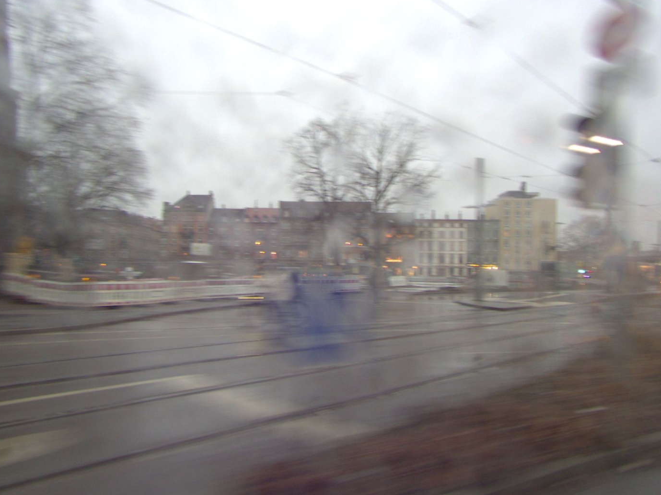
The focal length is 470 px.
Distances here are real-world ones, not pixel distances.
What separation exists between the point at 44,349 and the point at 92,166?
722 inches

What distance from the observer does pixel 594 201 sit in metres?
5.87

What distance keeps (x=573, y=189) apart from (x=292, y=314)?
4.50 metres

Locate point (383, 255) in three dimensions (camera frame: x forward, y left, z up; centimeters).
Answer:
(285, -31, -5)

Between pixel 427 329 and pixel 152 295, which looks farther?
pixel 152 295

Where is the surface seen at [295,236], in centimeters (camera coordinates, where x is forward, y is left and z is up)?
(313, 24, 7)

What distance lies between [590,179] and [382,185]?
179ft

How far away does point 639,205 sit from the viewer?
569cm

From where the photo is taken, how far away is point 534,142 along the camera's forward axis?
630 cm

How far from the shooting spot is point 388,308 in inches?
110

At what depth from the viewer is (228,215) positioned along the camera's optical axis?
2542cm

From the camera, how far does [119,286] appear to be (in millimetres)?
19614

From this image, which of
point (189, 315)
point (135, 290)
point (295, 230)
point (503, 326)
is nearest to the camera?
point (295, 230)

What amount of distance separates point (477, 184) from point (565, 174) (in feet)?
66.1

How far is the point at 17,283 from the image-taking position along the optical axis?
20.7 m

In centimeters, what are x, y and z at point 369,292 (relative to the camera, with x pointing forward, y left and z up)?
(289, -23, -26)

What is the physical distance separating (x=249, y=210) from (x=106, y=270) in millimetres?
9786

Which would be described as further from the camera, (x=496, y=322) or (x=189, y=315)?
(x=189, y=315)

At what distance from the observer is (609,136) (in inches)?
231

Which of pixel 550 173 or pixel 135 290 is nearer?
pixel 550 173

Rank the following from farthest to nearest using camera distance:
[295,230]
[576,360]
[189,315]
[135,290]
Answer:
[189,315]
[135,290]
[576,360]
[295,230]

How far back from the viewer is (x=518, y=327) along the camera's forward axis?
4.50 meters

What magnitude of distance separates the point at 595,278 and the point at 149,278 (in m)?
18.5
